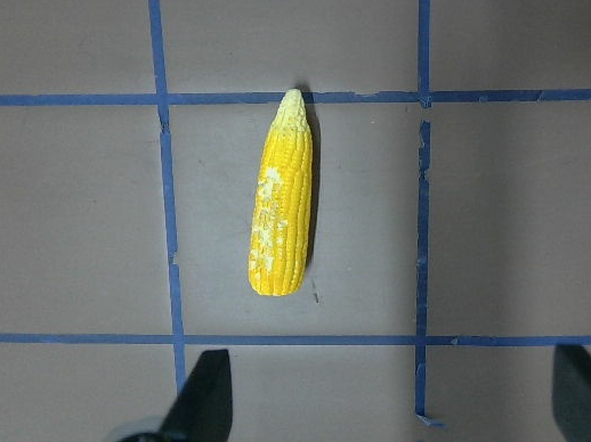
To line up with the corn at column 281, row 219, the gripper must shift left.
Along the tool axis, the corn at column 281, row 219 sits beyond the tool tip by 11.9 in.
